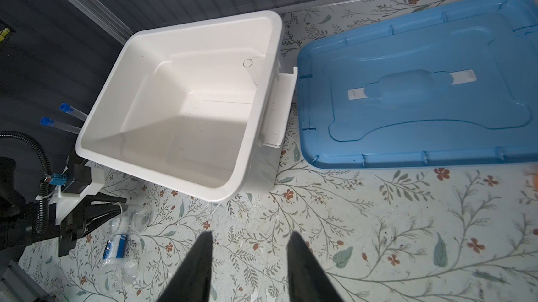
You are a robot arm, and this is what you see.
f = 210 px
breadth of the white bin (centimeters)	23.5
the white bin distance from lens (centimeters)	50.4
